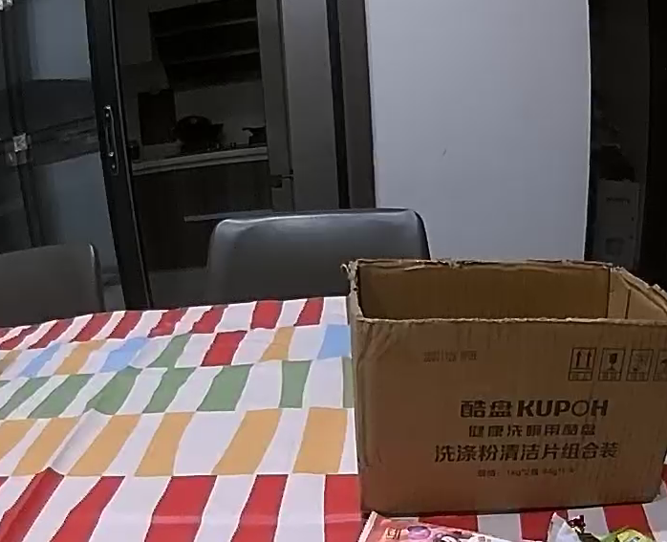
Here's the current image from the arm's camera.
> I'd like the distance from the camera to point x=201, y=408.
Point x=201, y=408 sits about 1.9 feet away.
> What's the depth of point x=456, y=466 in this frame?
1.2 feet, roughly.
> Is point x=17, y=99 or is point x=279, y=434 the farther one from the camera?
Point x=17, y=99 lies farther out.
> In this photo, does point x=179, y=293 lie less than 5 feet from the point the shot was taken from? Write 1 for yes and 0 for no.
0
> How far away from the viewer does point x=514, y=169 sit?
Close to 5.1 feet.
